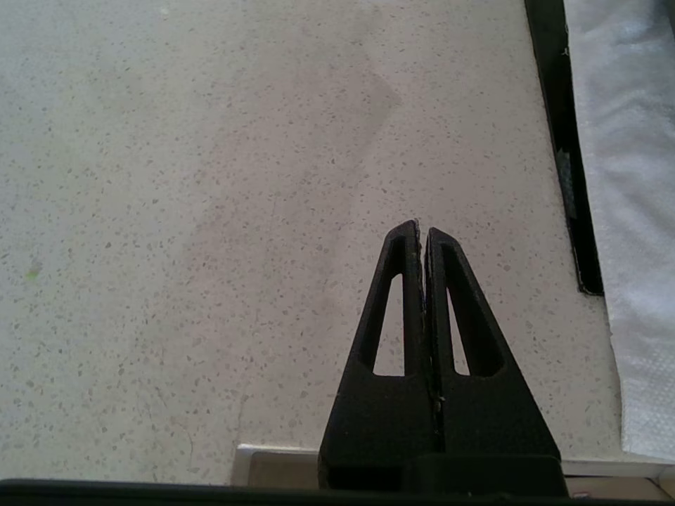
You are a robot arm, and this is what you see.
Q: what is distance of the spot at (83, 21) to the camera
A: 19 in
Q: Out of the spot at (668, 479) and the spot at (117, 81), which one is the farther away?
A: The spot at (117, 81)
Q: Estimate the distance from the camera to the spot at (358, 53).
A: 17 in
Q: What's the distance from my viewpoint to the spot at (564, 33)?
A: 16 in
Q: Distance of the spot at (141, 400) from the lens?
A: 11 in
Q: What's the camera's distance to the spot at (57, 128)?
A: 16 in
